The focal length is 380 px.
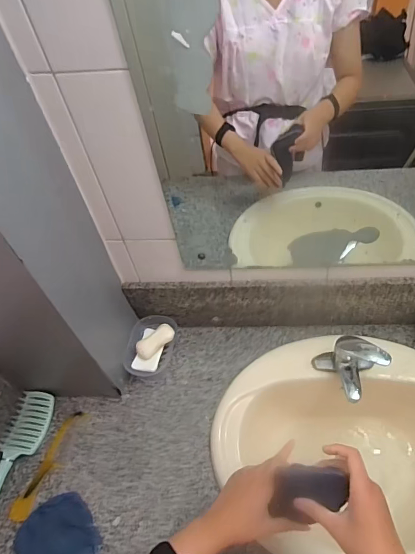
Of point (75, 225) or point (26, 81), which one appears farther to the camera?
point (75, 225)

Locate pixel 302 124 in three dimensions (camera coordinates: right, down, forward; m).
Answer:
(0.246, -0.386, 0.976)

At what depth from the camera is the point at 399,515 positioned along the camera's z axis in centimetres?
61.1

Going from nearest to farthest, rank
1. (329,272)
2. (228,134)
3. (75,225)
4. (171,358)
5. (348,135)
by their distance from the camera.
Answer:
(75,225), (329,272), (171,358), (228,134), (348,135)

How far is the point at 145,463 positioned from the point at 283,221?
0.751 metres

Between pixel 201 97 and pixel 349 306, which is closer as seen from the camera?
pixel 201 97

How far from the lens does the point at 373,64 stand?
1616 millimetres

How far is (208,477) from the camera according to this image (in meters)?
0.686

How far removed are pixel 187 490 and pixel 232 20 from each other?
1077 mm

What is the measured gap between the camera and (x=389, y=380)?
0.737 metres

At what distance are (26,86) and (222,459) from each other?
667 mm

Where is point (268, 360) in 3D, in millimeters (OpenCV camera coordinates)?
(138, 186, 822)

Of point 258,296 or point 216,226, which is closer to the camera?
point 258,296

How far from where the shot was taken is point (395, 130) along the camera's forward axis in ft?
4.629

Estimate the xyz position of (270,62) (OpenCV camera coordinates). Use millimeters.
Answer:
(173, -568, 1038)

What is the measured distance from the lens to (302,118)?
98.9cm

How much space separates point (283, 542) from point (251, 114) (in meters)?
1.045

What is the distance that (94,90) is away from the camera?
1.843 feet

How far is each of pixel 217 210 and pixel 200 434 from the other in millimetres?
674

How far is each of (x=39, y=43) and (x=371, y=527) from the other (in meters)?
0.703

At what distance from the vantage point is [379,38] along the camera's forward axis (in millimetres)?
1573

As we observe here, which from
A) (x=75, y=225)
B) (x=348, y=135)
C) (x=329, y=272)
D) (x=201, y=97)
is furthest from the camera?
(x=348, y=135)

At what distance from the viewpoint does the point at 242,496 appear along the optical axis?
50.7 cm
